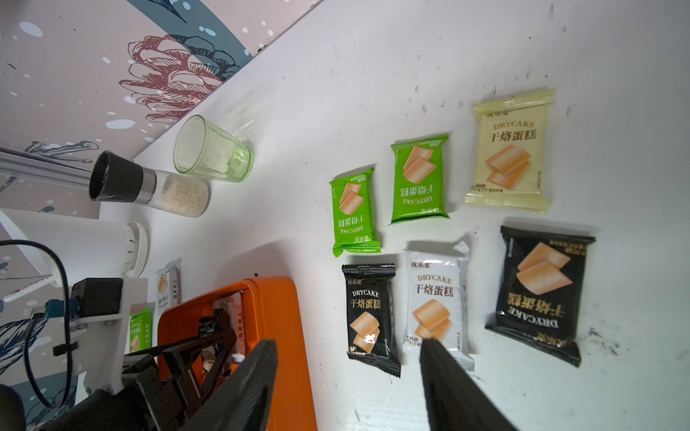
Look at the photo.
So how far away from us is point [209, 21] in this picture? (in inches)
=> 15.2in
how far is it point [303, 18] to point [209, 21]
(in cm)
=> 15.8cm
